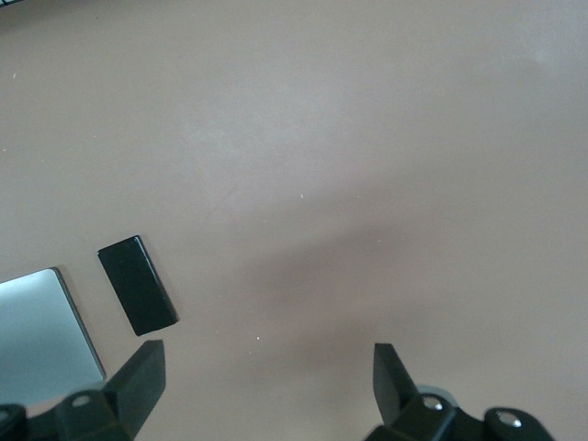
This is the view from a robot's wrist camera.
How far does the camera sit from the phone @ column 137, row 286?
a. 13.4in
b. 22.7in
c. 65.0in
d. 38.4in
b. 22.7in
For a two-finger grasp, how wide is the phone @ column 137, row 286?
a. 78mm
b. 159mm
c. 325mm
a. 78mm
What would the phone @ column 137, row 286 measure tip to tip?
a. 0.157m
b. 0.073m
a. 0.157m
